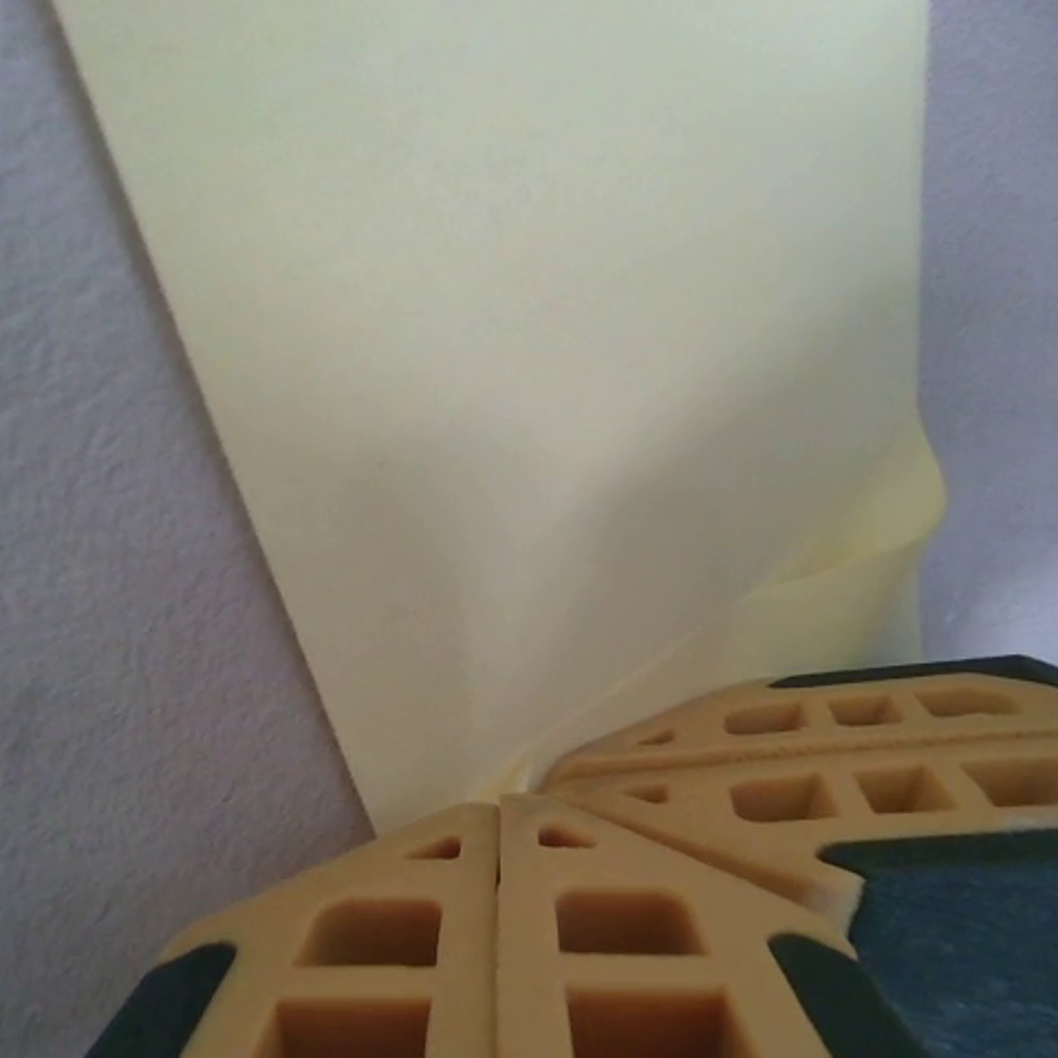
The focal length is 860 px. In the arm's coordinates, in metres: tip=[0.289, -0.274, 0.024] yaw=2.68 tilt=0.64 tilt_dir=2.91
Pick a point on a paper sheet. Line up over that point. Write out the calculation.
Paper sheet: at (543, 285)
Where the gripper would land: (460, 806)
Gap right in the image ~ 0.009 m
Gap up in the image ~ 0.058 m
Image right, in the arm's axes = (cos(yaw), sin(yaw)) = (cos(2.68), sin(2.68)) = (-0.895, 0.445)
Image up, in the arm's axes = (-sin(yaw), cos(yaw)) = (-0.445, -0.895)
Move = gap right * image right + gap up * image up = 0.009 * (-0.895, 0.445) + 0.058 * (-0.445, -0.895) = (-0.034, -0.048) m
Target = tip + move = (0.289, -0.274) + (-0.034, -0.048) = (0.255, -0.322) m
Distance to move = sqrt((-0.034)**2 + (-0.048)**2) = 0.059 m
Lined up before the move (within 0.02 m)? 0.059 >= 0.02, so no
